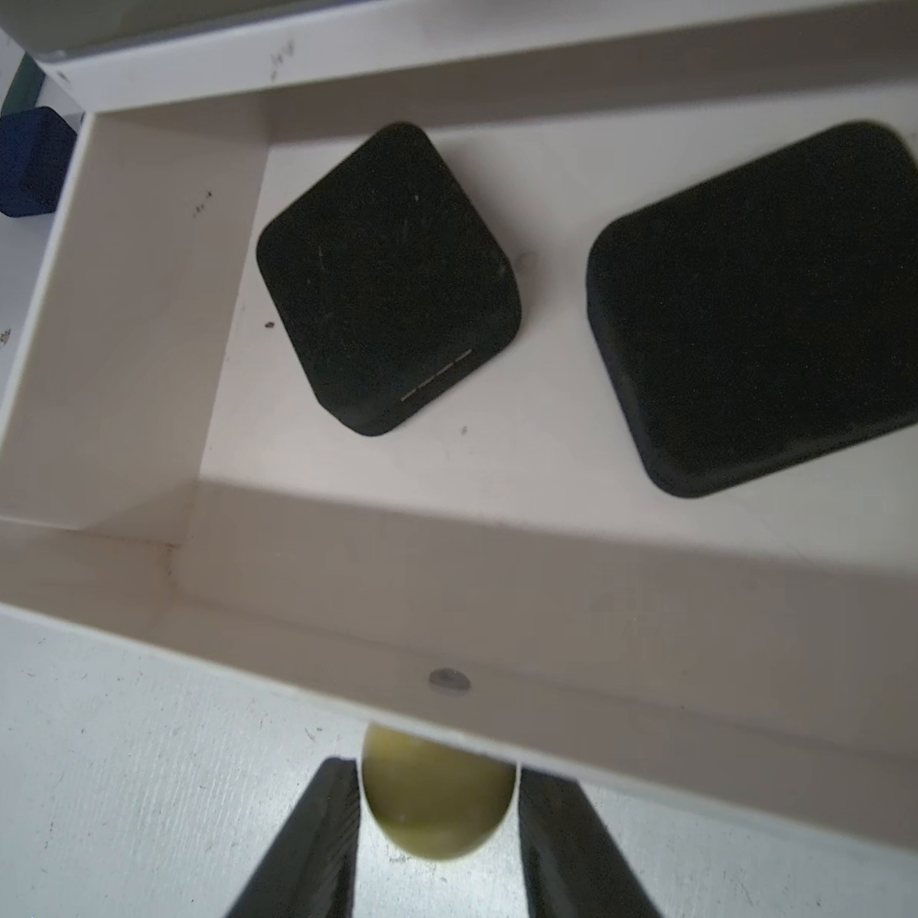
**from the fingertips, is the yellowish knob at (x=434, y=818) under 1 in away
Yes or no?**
yes

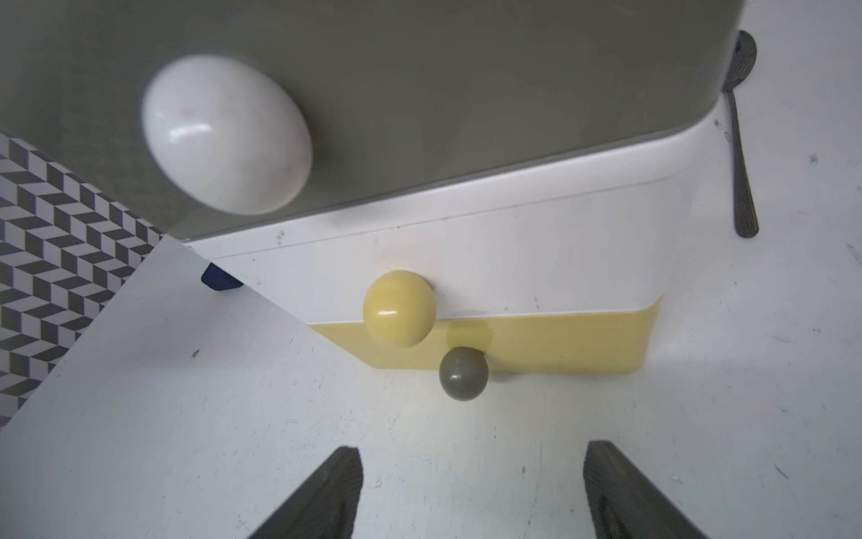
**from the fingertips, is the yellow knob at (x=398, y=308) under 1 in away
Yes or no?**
no

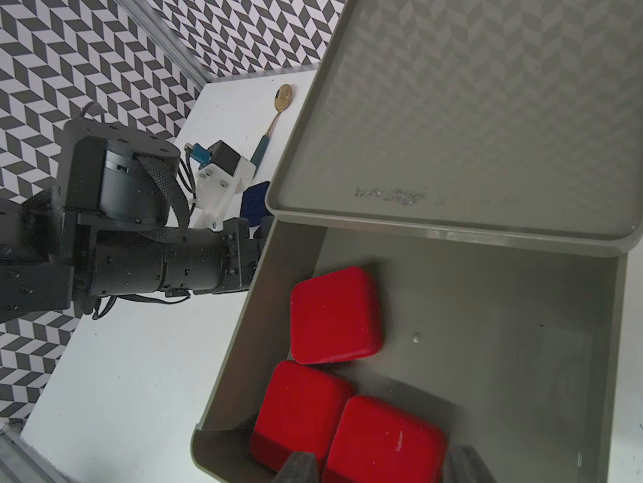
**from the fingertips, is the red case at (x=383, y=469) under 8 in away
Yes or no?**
yes

